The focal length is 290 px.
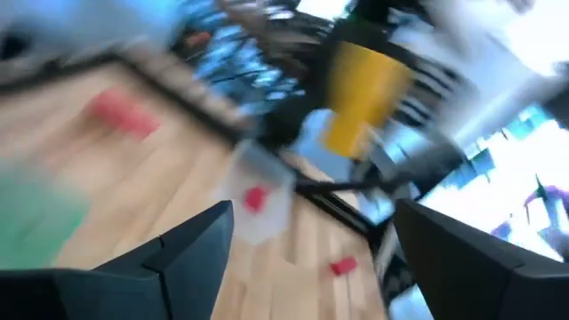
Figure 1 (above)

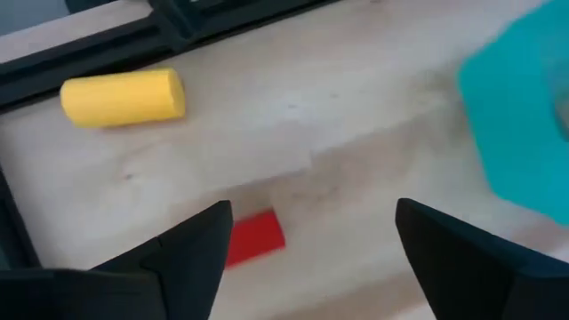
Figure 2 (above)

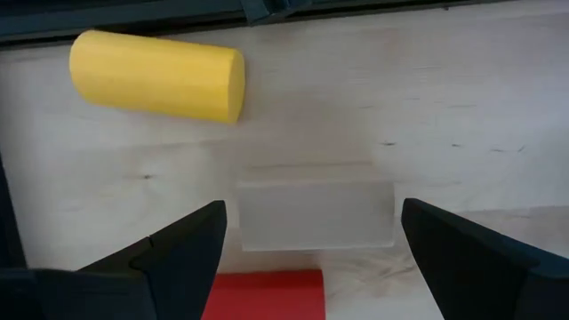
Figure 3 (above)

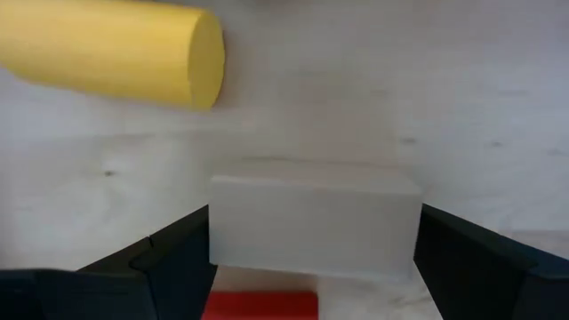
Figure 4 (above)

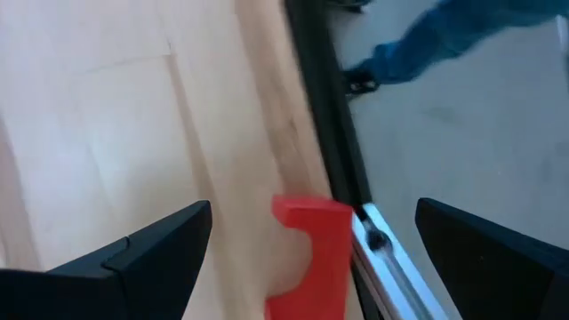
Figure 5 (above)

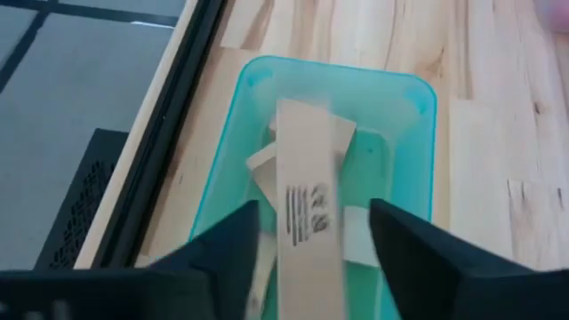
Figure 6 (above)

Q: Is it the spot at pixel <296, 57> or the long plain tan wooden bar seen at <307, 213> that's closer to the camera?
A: The long plain tan wooden bar seen at <307, 213>
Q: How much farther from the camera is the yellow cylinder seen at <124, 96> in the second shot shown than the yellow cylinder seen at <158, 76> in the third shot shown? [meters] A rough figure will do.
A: 0.06 m
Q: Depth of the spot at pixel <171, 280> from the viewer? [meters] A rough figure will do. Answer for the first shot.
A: 0.06 m
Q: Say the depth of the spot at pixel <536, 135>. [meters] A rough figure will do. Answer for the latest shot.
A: 0.24 m
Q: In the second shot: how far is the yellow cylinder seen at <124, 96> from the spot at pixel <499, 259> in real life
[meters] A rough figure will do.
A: 0.18 m
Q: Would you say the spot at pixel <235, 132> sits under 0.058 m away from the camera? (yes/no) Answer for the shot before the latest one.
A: No
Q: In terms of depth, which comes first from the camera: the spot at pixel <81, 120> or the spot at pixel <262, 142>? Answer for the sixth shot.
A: The spot at pixel <262, 142>
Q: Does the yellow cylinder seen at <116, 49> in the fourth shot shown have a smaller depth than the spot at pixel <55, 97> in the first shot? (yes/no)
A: Yes
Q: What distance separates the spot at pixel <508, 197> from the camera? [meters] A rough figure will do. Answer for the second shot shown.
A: 0.20 m
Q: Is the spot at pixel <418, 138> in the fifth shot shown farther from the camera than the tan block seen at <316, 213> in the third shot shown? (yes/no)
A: Yes
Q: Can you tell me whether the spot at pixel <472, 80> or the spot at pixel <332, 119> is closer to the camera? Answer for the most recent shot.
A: The spot at pixel <332, 119>
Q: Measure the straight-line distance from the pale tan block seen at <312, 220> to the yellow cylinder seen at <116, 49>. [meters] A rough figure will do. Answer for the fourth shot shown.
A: 0.07 m
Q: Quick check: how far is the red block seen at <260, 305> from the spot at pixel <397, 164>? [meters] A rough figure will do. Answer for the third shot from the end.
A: 0.08 m
